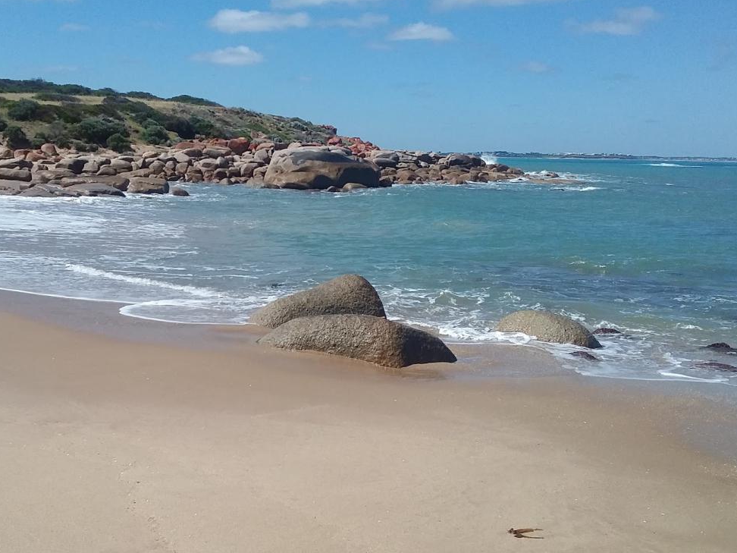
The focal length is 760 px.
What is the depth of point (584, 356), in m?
8.20
